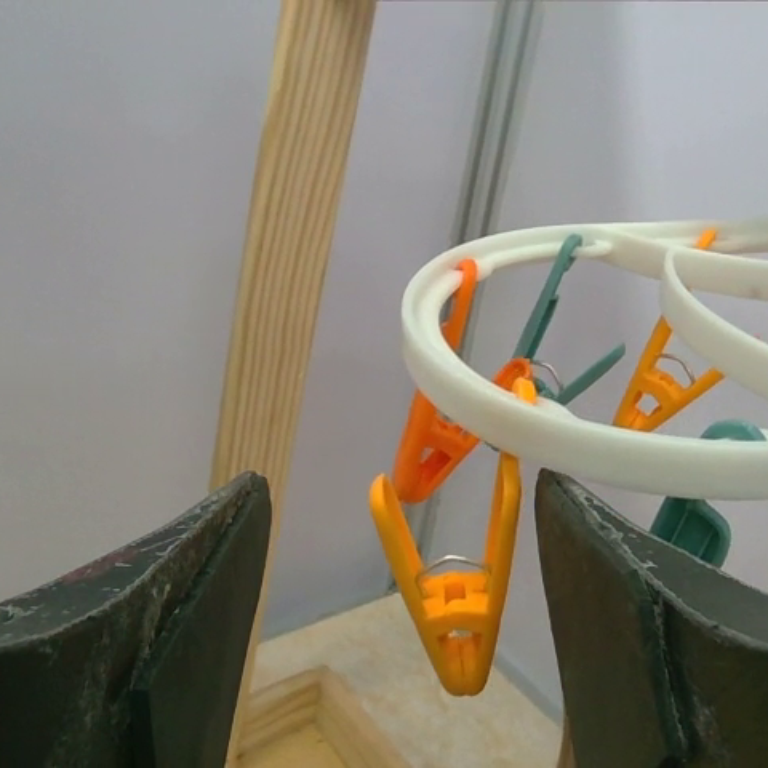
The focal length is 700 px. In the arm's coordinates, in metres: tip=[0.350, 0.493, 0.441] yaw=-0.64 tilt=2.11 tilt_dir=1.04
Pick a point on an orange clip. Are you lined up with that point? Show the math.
Orange clip: pixel (456, 600)
Where the gripper would land, going straight down: (396, 516)
Gap right in the image ≈ 0.017 m
Gap up in the image ≈ -0.004 m
Image right, in the arm's axes = (cos(yaw), sin(yaw)) = (cos(-0.64), sin(-0.64)) = (0.802, -0.597)
Image up, in the arm's axes = (-sin(yaw), cos(yaw)) = (0.597, 0.802)
Move = gap right × image right + gap up × image up = 0.017 × (0.802, -0.597) + (-0.004) × (0.597, 0.802) = (0.011, -0.013) m
Goal = tip + move = (0.350, 0.493) + (0.011, -0.013) = (0.361, 0.480) m
Length of the move = √(0.011² + (-0.013)²) = 0.017 m
Lined up (within 0.02 m)? 0.017 < 0.02, so yes
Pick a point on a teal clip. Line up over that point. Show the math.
Teal clip: pixel (692, 527)
Where the gripper would land, going straight down: (396, 516)
Gap right in the image ≈ 0.056 m
Gap up in the image ≈ -0.016 m
Image right, in the arm's axes = (cos(yaw), sin(yaw)) = (cos(-0.64), sin(-0.64)) = (0.802, -0.597)
Image up, in the arm's axes = (-sin(yaw), cos(yaw)) = (0.597, 0.802)
Move = gap right × image right + gap up × image up = 0.056 × (0.802, -0.597) + (-0.016) × (0.597, 0.802) = (0.035, -0.046) m
Goal = tip + move = (0.350, 0.493) + (0.035, -0.046) = (0.385, 0.447) m
Length of the move = √(0.035² + (-0.046)²) = 0.058 m
Already lined up (within 0.02 m)? 0.058 ≥ 0.02, so no
